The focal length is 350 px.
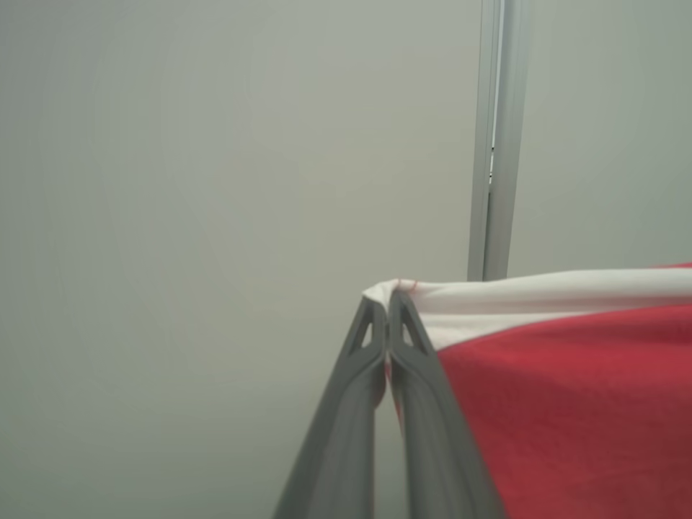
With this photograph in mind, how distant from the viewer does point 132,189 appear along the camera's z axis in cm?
47.9

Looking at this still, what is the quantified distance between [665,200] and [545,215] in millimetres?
253

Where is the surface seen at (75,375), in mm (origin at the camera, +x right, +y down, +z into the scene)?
(-380, 164, 529)

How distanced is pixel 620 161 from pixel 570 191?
4.12 inches

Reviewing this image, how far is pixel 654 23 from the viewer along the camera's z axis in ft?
1.605

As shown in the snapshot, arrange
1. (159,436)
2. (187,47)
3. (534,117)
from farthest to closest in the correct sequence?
(159,436)
(534,117)
(187,47)

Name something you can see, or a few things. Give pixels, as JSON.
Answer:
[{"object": "white waistband", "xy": [579, 295]}]

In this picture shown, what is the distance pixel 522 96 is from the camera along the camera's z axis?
504mm

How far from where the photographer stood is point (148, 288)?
1.683ft

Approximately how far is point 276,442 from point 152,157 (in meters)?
0.472

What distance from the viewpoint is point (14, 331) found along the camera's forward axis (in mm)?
504

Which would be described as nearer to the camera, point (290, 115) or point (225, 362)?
point (290, 115)

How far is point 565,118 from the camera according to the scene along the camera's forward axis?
519 mm

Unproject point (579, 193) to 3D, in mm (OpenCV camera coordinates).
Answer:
(394, -113, 555)

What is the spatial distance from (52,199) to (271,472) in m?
0.520

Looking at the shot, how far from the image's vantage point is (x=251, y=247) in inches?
20.31

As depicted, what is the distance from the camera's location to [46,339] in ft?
1.680
